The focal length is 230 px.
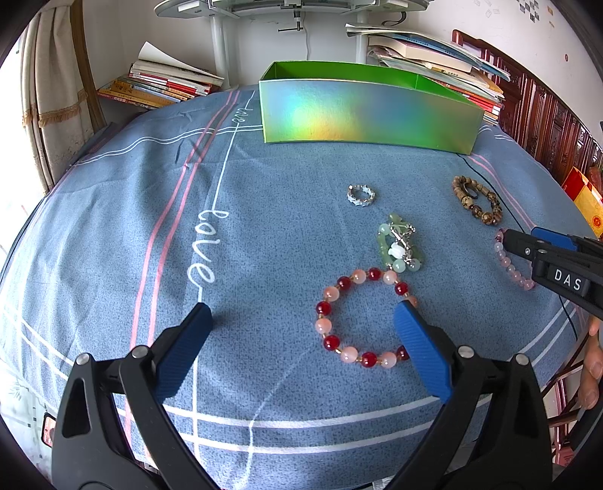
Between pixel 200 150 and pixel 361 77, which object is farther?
pixel 361 77

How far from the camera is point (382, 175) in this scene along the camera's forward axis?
20.0 cm

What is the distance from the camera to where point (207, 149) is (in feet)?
0.79

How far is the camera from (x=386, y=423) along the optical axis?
76mm

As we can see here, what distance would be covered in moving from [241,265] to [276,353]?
0.06 m

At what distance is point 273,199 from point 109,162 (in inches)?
12.14

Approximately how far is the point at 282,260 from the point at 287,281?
0.051 ft

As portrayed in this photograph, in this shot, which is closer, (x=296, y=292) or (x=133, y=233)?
(x=296, y=292)

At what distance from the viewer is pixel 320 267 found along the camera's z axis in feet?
0.45

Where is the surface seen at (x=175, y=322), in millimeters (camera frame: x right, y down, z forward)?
(-71, 47, 111)

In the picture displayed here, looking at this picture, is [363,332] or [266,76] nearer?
[363,332]

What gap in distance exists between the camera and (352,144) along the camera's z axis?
240 millimetres

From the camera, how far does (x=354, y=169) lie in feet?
0.68

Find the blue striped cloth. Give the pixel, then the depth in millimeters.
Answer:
(112, 234), 157 millimeters

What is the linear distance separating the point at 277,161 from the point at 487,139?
34.9 centimetres

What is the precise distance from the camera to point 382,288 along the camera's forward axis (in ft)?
0.41

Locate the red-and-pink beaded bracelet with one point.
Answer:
(341, 313)

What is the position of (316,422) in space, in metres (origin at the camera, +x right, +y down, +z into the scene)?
(0.007, 0.082, 0.080)

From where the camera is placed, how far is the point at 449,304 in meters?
0.12
